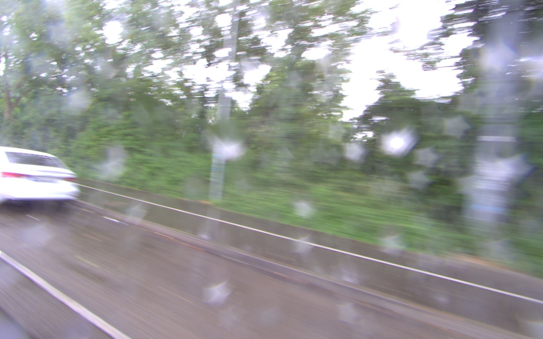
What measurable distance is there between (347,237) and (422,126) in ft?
15.2

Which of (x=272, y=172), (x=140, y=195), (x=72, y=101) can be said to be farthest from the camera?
(x=72, y=101)

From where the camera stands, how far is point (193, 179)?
1143 cm

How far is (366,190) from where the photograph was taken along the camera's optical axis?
8.54m

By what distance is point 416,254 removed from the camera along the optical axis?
6608 millimetres

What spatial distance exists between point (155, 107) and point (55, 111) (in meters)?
5.63

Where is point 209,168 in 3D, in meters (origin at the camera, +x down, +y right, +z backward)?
(-0.04, -2.61, -12.09)

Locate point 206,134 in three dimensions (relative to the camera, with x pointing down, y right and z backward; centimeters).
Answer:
(-174, -342, -1507)

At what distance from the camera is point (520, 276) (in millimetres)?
5756

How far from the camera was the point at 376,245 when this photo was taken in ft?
23.2

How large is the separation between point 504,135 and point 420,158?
8.48 ft

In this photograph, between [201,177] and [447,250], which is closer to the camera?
[447,250]

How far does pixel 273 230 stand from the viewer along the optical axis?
8693mm

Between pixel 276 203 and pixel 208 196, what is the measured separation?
3126 millimetres

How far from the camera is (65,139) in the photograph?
17258mm

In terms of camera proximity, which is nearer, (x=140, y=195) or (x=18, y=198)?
(x=18, y=198)

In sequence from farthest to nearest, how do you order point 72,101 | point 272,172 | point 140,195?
point 72,101
point 140,195
point 272,172

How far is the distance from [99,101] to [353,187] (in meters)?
14.6

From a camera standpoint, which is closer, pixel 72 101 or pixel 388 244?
pixel 388 244

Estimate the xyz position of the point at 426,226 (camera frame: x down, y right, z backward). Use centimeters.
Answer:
(147, 417, -772)

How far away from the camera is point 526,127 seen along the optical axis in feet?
23.0

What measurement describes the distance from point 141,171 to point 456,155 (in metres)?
12.0

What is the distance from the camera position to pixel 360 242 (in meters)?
7.36
